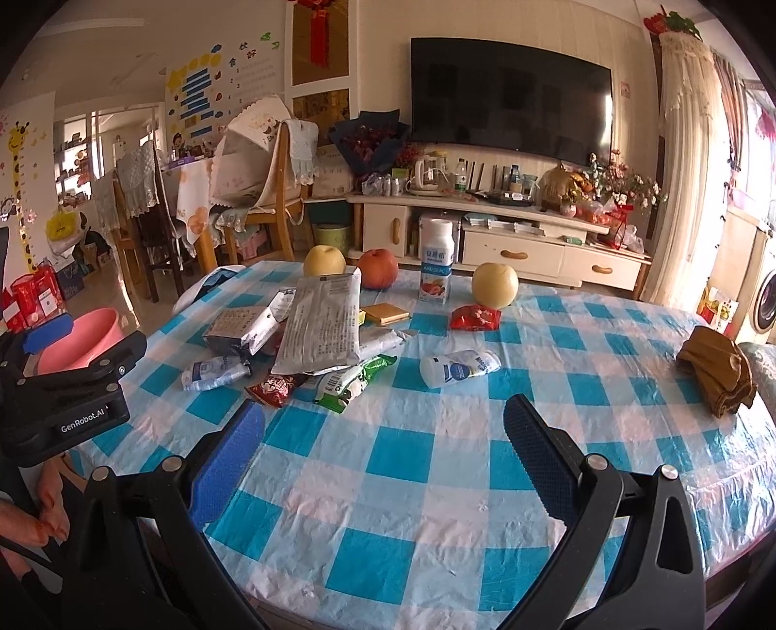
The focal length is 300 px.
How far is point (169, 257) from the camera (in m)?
1.385
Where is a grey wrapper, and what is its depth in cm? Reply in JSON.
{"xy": [323, 330], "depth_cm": 31.0}
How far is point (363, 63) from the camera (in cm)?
132.7
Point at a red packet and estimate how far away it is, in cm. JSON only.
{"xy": [476, 318], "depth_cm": 41.3}
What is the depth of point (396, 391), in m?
0.325
